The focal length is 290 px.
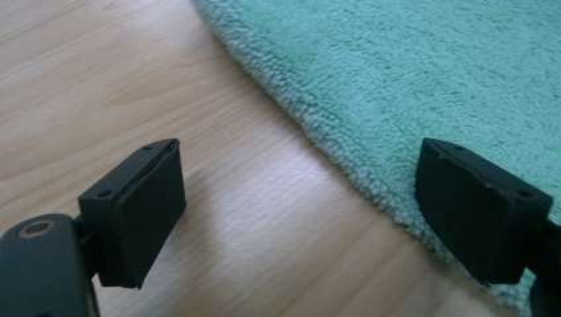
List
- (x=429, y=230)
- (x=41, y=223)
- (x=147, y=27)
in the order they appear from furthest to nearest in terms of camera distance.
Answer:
(x=147, y=27) → (x=429, y=230) → (x=41, y=223)

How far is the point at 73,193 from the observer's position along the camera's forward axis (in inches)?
4.29

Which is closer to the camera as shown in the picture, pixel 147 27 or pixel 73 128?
pixel 73 128

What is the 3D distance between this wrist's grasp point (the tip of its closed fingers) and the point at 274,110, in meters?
0.031

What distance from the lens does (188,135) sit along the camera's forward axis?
0.386 ft

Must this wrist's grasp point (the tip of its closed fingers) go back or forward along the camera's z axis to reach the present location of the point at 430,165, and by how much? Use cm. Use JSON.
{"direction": "back", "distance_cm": 2.5}

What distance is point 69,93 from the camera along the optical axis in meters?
0.127

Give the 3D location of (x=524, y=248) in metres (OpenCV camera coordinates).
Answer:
(0.056, 0.021, 0.065)

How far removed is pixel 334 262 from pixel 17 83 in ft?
0.515

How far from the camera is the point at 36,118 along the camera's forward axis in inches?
4.80

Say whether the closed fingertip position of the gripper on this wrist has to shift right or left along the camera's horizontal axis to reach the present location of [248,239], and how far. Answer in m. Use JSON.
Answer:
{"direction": "left", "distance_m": 0.021}

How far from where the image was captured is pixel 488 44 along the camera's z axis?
12.8cm

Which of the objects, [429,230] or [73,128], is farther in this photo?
[73,128]

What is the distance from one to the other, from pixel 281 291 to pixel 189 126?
7.3 cm

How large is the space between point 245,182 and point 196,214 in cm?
2.1

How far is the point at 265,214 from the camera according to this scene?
105 mm

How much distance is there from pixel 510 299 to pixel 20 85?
20.3 cm

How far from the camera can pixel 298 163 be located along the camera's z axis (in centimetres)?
11.2

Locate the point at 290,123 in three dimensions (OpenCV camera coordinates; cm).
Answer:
(0.4, -1.4, 11.4)

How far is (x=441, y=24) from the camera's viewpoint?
0.435 ft

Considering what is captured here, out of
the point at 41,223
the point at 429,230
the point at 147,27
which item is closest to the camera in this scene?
the point at 41,223

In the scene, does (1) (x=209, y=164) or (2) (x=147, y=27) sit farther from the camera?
(2) (x=147, y=27)

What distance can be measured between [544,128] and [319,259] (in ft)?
0.323

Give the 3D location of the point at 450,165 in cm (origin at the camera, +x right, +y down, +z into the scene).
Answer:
(4.7, 0.2, 8.0)

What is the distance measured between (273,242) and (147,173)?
0.049m

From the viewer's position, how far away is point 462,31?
0.131 meters

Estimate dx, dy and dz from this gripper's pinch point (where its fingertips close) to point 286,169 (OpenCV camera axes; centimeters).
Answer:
(-0.7, -0.3, -0.2)
